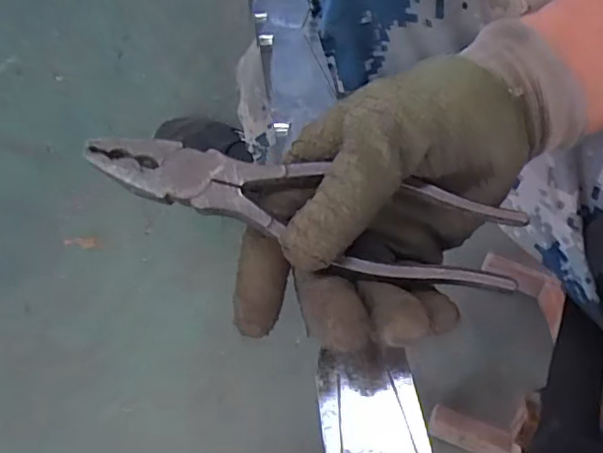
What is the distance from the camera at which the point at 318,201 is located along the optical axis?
0.714 ft

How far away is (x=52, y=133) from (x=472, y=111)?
0.728 metres

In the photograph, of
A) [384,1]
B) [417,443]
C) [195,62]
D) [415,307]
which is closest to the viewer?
[415,307]

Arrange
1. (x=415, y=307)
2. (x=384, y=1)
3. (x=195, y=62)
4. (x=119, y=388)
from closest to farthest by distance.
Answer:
(x=415, y=307), (x=384, y=1), (x=119, y=388), (x=195, y=62)

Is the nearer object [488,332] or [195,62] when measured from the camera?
[488,332]

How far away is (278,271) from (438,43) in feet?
0.664

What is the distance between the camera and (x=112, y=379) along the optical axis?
71.2 centimetres

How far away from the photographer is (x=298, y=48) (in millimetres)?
398

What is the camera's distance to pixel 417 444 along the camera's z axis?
0.795ft

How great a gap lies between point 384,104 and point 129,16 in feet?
2.457

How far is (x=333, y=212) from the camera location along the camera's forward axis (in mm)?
215

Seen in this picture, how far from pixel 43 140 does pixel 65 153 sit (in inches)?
1.43

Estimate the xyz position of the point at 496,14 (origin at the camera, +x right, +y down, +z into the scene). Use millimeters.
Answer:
(119, -129, 336)

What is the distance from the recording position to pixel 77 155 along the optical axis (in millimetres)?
800

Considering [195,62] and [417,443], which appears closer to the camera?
[417,443]

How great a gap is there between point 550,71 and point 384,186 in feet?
0.342

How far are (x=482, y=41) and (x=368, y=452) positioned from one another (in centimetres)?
19.2

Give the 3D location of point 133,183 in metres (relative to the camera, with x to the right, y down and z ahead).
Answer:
(-0.074, -0.019, 0.244)

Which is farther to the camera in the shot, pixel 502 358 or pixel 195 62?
pixel 195 62

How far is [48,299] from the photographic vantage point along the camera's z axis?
2.458 ft

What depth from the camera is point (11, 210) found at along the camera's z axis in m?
0.773

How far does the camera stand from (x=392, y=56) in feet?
1.234

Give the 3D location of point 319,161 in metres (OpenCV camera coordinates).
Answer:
(0.008, -0.029, 0.246)
